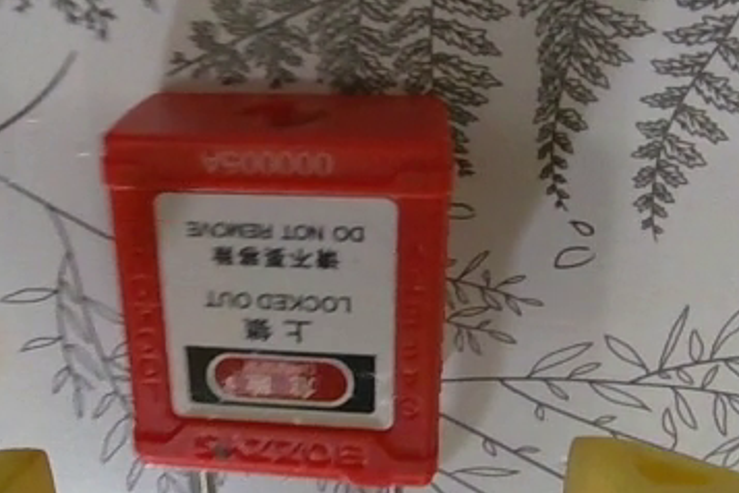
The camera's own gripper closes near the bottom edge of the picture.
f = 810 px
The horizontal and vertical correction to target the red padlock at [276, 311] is 0.00 metres left and 0.02 metres up.
